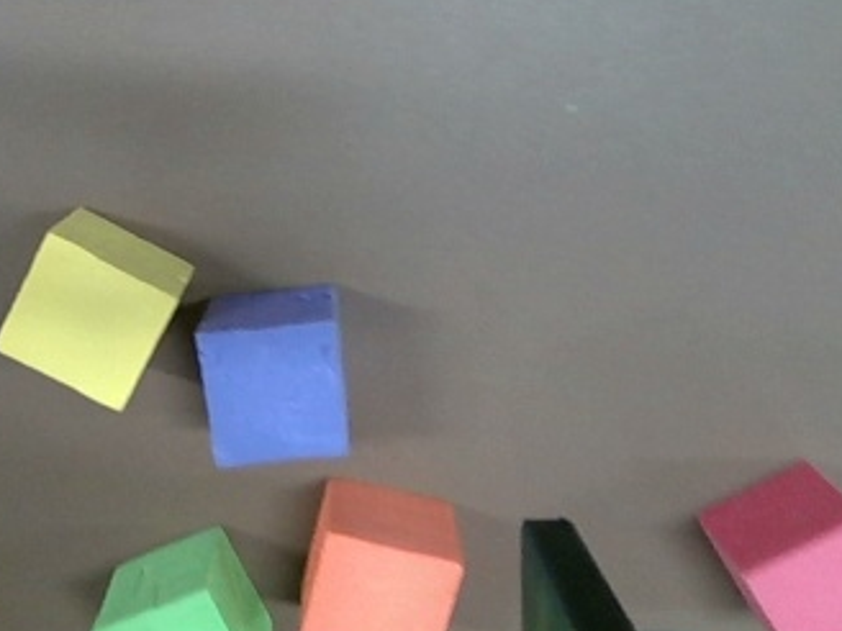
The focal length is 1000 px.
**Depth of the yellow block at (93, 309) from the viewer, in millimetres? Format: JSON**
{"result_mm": 424}

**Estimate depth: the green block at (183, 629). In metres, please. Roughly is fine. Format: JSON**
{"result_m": 0.45}

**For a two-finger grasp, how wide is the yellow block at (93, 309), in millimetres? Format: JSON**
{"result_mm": 61}

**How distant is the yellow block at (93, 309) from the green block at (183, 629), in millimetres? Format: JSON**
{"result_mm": 154}

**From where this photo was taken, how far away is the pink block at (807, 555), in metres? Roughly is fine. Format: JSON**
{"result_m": 0.43}

